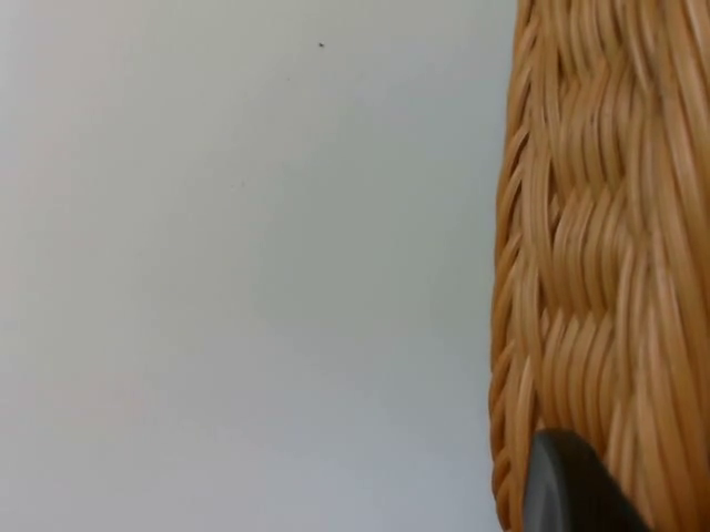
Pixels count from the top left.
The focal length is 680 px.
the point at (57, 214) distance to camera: 25 centimeters.
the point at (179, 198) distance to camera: 27 centimeters.
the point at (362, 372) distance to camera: 30 centimeters.
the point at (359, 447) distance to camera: 30 centimeters.
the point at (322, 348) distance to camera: 29 centimeters.
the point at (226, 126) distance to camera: 28 centimeters.
